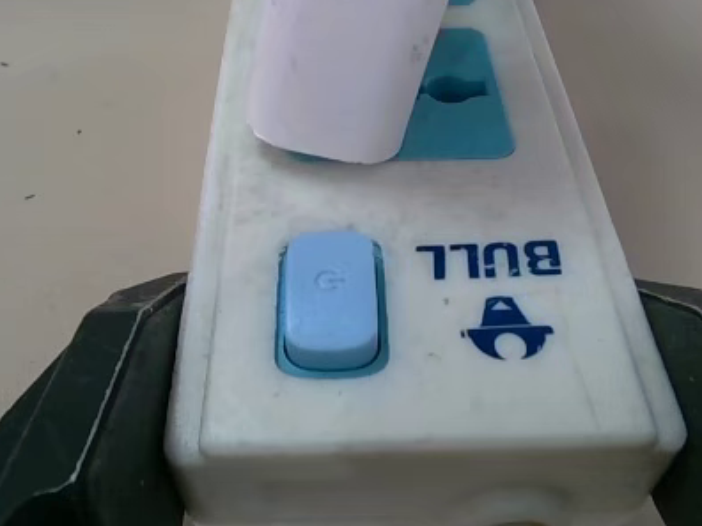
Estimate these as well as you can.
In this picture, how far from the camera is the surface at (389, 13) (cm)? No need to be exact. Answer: 8 cm
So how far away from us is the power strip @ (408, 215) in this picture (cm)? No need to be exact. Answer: 9 cm
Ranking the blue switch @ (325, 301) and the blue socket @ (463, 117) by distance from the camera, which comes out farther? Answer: the blue socket
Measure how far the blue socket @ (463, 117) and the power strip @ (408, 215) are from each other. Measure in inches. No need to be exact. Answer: 1 in
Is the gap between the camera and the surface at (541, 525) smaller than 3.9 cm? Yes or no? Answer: no
